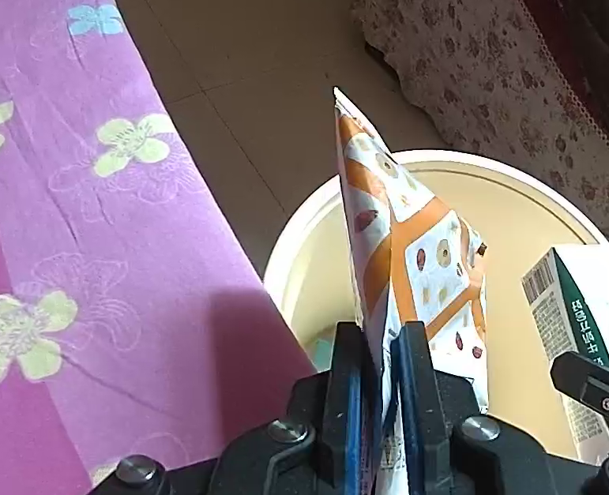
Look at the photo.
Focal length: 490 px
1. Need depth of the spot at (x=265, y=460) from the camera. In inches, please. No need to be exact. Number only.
3
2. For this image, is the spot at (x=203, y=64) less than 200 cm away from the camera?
yes
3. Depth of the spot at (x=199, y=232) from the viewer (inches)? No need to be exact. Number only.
7
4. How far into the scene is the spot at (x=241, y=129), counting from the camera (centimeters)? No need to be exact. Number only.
79
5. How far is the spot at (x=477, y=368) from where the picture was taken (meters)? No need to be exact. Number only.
0.14
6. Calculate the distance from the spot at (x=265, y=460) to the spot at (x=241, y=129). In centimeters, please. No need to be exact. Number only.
76
